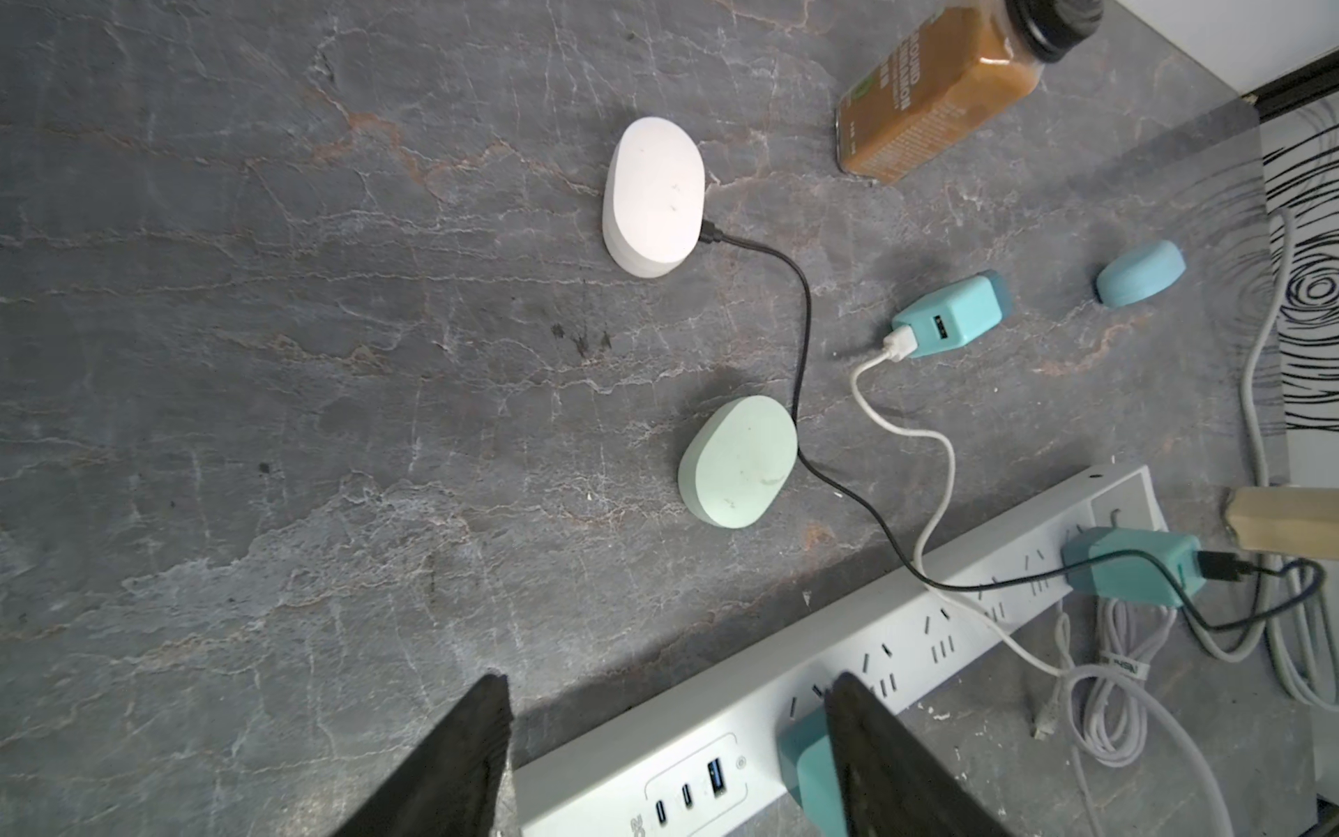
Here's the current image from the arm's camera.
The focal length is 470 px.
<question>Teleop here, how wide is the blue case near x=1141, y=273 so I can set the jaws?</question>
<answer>It's about 3.5 centimetres across.</answer>
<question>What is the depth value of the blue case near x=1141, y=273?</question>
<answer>Somewhere near 33.8 centimetres.</answer>
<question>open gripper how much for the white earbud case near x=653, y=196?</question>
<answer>About 4.2 centimetres across.</answer>
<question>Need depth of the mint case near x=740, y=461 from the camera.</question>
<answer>It's 19.8 centimetres away.</answer>
